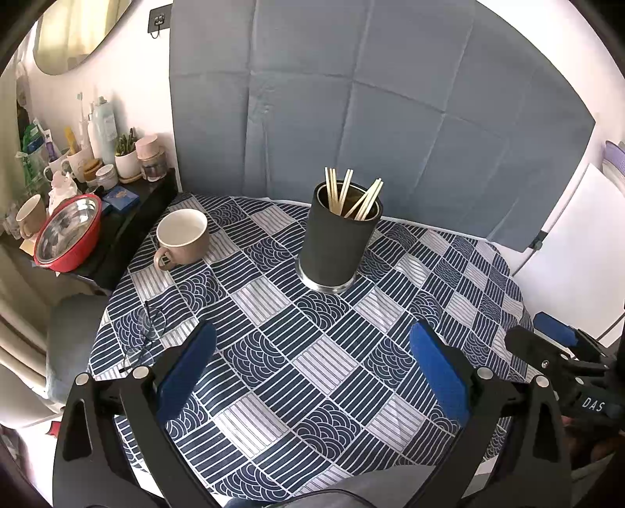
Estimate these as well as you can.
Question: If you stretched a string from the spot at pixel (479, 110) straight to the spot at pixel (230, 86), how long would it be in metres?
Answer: 0.53 meters

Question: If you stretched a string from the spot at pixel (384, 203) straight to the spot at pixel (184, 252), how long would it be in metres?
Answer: 0.46 meters

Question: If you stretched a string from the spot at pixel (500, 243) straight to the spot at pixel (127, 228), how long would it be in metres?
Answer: 1.04 meters

